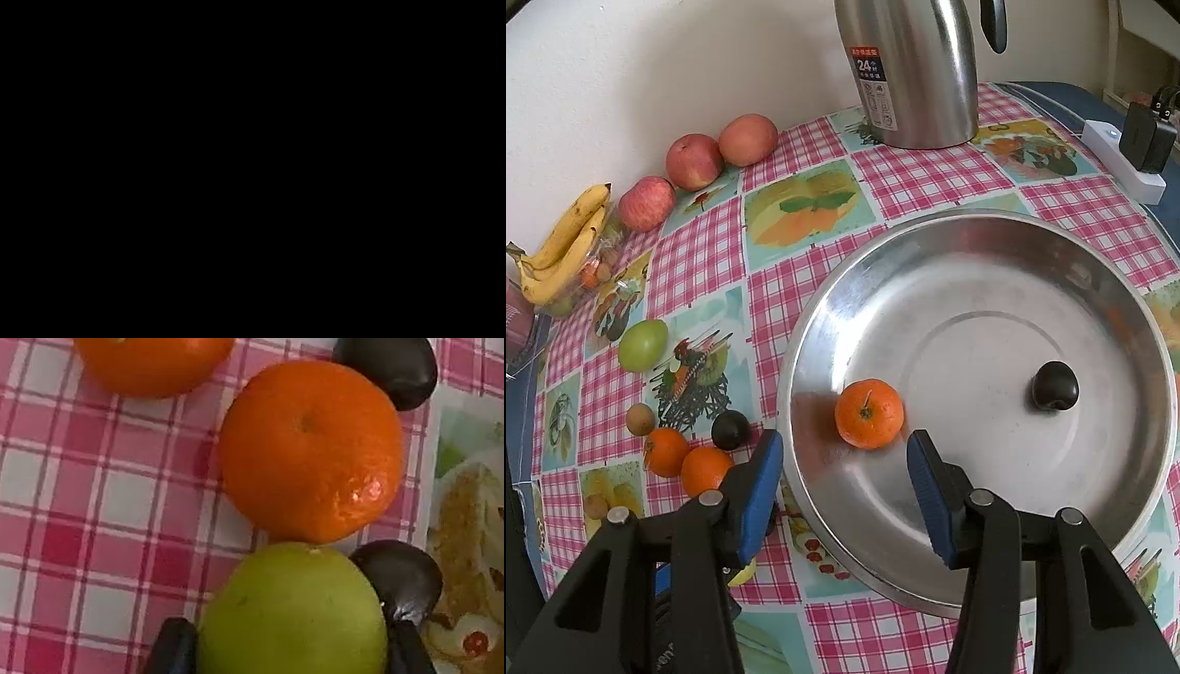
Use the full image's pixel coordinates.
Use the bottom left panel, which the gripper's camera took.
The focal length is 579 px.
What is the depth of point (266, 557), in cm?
11.3
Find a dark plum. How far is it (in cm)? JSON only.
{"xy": [401, 581], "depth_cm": 12.8}
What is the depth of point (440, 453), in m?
0.159
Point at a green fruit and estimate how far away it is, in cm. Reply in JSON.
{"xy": [290, 661], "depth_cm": 9.8}
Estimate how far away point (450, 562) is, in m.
0.156
